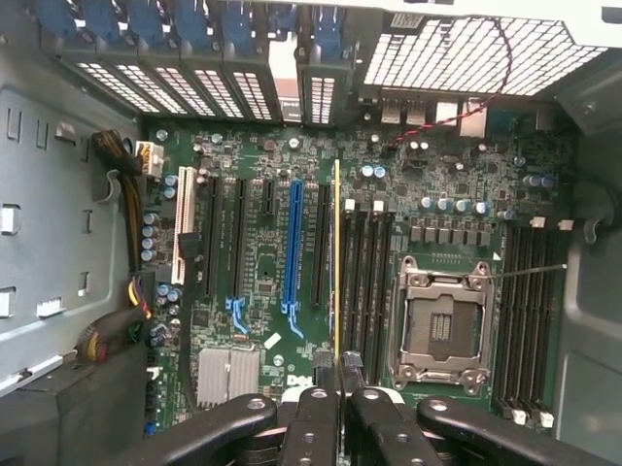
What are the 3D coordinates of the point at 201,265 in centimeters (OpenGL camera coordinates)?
(-8.2, -2.1, -29.1)

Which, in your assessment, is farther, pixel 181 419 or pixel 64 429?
pixel 181 419

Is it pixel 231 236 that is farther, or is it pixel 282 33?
pixel 231 236

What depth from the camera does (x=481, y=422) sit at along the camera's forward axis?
9.3 centimetres

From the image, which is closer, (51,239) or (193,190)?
(51,239)

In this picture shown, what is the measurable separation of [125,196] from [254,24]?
0.160 m

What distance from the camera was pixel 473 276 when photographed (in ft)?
0.940

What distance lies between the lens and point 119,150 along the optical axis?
224 mm

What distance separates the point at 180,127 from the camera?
0.290m

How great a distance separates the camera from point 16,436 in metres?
0.165

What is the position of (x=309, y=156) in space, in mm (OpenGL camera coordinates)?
(0, 61, -290)

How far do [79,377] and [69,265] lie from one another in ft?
0.208

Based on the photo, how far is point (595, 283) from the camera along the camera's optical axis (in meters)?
0.267

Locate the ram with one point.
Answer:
(337,263)

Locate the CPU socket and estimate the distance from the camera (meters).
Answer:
(443,326), 0.289 meters

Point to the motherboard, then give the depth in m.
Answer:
(263, 282), 0.293 m

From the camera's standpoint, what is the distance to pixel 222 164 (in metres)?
0.291

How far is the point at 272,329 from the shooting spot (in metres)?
0.293

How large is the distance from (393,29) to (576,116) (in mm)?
152

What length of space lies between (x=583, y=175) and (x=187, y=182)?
0.290m
